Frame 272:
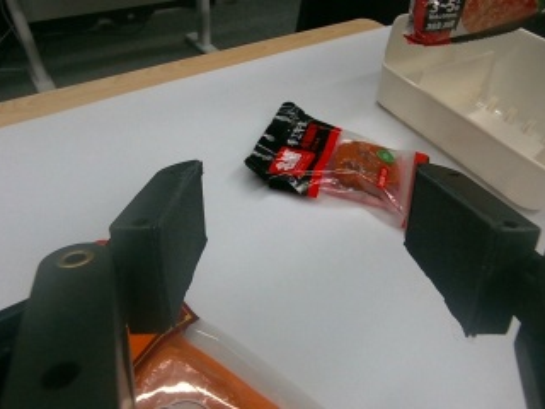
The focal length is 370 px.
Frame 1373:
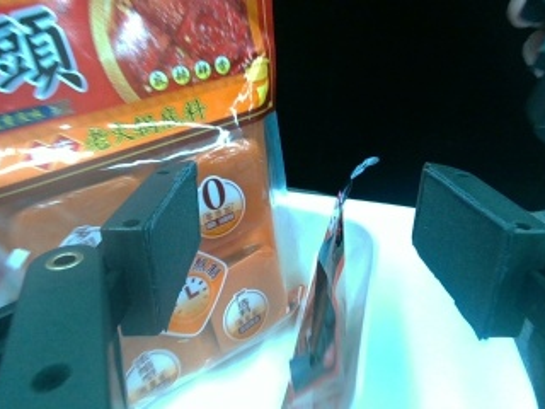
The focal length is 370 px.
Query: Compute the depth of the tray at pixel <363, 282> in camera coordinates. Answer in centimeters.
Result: 22.2
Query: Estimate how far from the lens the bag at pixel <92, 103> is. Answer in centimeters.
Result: 16.8
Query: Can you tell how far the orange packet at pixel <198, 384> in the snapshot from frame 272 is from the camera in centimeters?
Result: 19.3
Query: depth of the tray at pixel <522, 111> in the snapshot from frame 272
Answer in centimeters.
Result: 41.0
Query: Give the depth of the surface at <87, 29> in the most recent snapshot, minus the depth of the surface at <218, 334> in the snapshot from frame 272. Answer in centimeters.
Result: -6.8
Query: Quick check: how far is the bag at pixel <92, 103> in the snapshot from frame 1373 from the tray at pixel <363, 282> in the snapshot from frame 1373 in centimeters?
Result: 17.3
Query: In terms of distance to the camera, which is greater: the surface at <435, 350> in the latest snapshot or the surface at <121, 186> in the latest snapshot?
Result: surface at <435, 350> in the latest snapshot
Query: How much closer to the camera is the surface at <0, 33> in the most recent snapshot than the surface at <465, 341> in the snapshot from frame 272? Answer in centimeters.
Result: 9.3
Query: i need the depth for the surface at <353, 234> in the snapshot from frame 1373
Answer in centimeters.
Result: 24.8
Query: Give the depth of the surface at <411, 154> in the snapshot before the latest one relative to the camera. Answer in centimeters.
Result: 35.6
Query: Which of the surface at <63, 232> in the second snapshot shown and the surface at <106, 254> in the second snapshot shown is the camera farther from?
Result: surface at <63, 232> in the second snapshot shown
